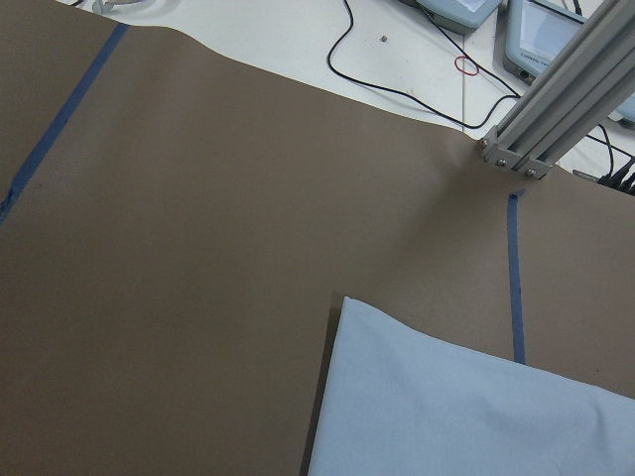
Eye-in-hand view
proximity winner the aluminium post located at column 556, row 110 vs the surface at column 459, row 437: the surface at column 459, row 437
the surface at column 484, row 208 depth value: 43 cm
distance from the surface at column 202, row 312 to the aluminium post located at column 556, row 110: 34 cm
